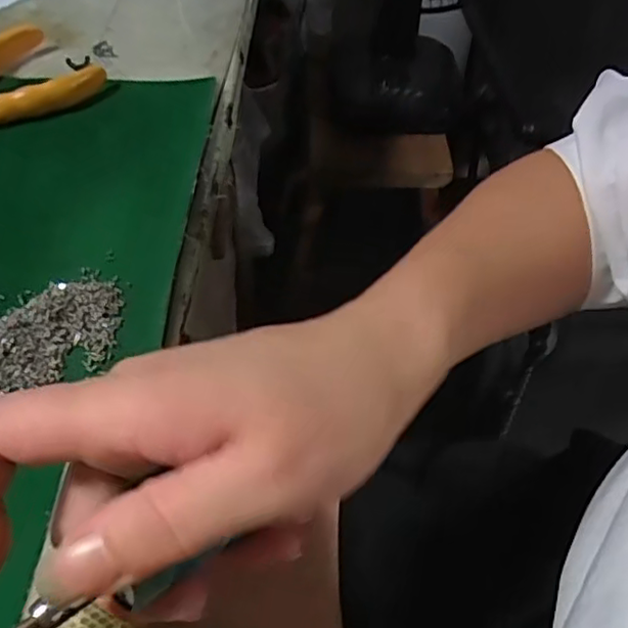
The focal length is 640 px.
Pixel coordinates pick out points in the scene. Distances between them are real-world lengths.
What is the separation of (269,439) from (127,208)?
21.8cm

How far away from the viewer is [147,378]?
0.568 feet

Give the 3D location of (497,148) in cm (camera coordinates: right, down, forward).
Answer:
(26.3, -23.6, 89.2)

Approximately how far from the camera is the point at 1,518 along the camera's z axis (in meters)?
0.176

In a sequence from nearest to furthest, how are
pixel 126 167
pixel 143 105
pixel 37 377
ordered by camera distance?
pixel 37 377
pixel 126 167
pixel 143 105

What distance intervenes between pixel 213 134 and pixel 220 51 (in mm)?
94

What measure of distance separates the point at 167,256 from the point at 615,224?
215 millimetres

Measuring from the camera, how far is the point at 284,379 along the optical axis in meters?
0.175

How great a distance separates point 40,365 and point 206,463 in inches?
6.00

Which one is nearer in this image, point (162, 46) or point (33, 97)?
point (33, 97)

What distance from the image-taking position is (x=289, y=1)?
1255mm

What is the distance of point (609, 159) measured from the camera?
287 mm

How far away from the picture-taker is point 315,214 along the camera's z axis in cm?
104.2

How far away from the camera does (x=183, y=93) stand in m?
0.417

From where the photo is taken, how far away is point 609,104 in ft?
1.021

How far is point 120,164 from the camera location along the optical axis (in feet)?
1.211

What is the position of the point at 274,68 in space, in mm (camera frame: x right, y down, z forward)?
(-56, -369, 952)

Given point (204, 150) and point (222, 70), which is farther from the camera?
point (222, 70)

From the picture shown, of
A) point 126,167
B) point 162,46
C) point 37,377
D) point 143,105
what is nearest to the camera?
point 37,377

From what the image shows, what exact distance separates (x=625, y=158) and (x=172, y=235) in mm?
218

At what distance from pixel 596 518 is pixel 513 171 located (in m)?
0.180

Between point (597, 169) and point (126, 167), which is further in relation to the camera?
point (126, 167)

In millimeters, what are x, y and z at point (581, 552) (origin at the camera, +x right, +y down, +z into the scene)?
(133, 118, 312)
